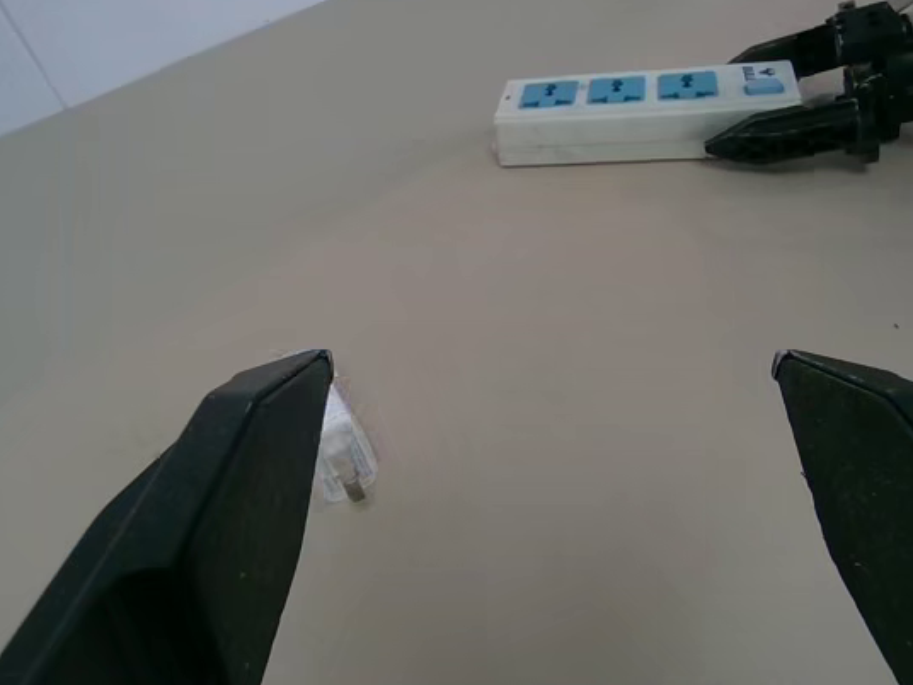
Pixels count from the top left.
The physical length of the power strip comes to roughly 6.5 inches.
The power strip has a depth from the camera of 15.2 inches.
